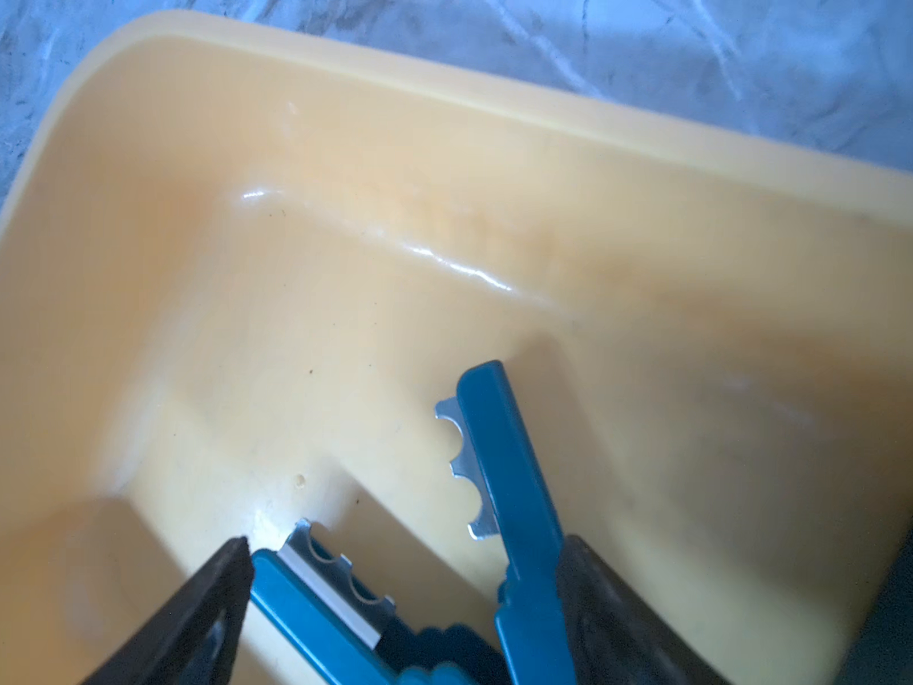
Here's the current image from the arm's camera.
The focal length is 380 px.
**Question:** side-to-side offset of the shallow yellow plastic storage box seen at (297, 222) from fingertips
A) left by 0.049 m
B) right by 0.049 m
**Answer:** A) left by 0.049 m

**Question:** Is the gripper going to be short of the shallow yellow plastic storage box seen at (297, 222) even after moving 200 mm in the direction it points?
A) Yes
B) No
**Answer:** B) No

